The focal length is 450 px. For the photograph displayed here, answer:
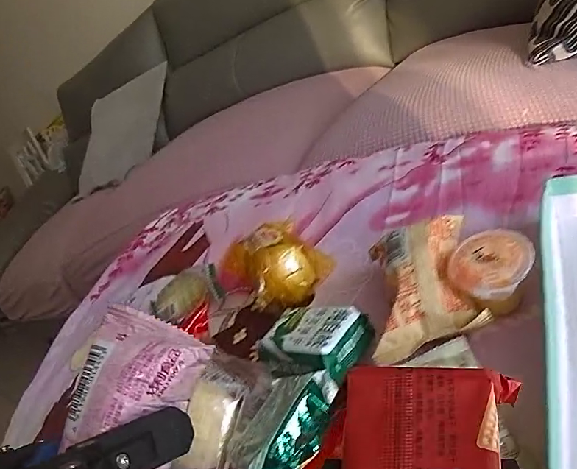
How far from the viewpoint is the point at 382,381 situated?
0.359 feet

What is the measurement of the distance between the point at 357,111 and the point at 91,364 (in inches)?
22.12

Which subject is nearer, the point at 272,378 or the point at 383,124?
the point at 272,378

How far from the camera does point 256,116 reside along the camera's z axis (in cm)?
97.4

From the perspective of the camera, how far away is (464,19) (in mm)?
859

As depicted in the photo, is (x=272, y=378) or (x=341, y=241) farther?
(x=341, y=241)

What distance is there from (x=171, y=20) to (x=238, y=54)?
391 mm

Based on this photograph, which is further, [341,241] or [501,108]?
[501,108]

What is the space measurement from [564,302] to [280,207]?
32.1cm

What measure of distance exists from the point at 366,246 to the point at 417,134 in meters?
0.22

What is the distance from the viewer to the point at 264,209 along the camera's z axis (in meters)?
0.50

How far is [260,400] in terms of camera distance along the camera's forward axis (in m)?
0.24

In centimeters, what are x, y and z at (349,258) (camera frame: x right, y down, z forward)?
(4.8, 1.9, 35.0)

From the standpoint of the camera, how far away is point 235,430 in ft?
0.77

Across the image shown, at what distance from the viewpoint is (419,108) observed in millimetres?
541

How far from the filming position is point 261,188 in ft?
1.88

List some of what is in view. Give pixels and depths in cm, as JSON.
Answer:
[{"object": "tray", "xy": [561, 422], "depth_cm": 14.3}]

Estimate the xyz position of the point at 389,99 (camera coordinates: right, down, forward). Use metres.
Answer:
(0.129, -0.192, 0.606)
